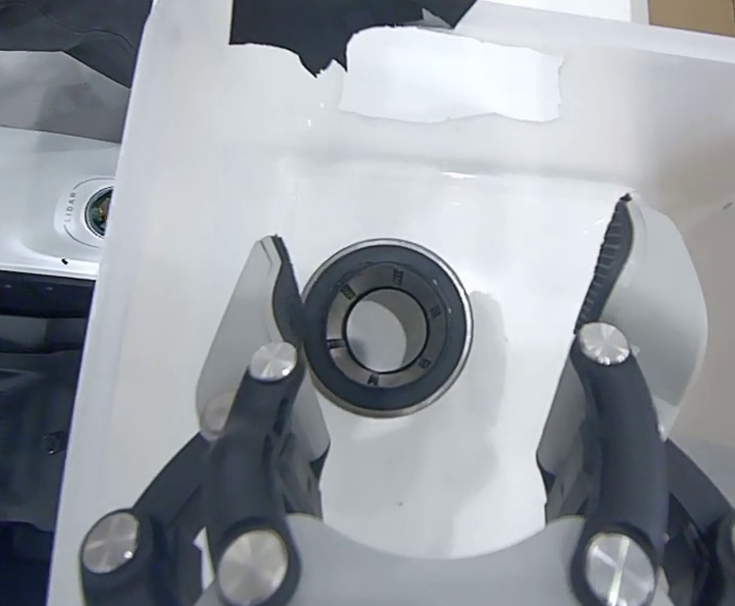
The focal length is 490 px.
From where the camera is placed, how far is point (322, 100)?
17.9 cm

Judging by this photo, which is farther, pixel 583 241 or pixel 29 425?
pixel 29 425

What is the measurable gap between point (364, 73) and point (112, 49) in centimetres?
42.0

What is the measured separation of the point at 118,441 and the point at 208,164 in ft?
0.30

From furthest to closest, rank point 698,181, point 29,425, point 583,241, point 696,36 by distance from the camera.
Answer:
point 29,425
point 583,241
point 698,181
point 696,36

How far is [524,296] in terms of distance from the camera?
21.2cm

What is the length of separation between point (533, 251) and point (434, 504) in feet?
0.38

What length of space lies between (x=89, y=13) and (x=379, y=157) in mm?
362

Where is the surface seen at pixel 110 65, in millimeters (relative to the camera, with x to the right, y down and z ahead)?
(-253, -231, 492)

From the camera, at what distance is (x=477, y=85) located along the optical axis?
0.15 meters

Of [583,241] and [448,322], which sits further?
[583,241]

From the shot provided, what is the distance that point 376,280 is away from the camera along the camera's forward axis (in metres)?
0.15

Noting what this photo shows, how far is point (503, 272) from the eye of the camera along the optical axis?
0.21m

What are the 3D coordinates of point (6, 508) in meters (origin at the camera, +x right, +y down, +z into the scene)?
(-0.339, 0.192, 0.533)

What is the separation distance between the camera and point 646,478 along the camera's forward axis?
67 millimetres

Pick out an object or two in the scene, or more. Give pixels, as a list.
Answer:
- black bearing ring (386, 325)

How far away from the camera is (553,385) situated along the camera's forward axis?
8.20 inches

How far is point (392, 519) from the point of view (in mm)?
209
